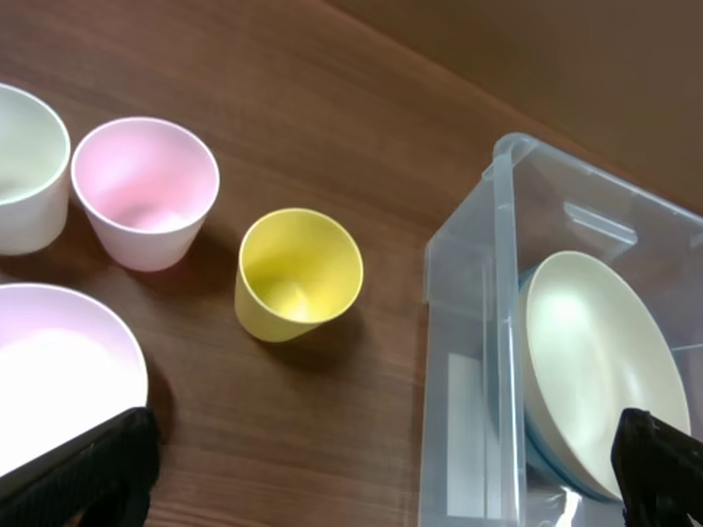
How far is the container at (545, 205) displaced sideways from the gripper fingers? Use mm. 133 to the right
Would the hand remain short of the yellow cup at (298, 283) following a 400 mm forward move along its axis? Answer yes or no. No.
Would the pale pink dish at (34, 372) remain out ahead of the end effector after it moves 63 mm forward? Answer yes or no. Yes.
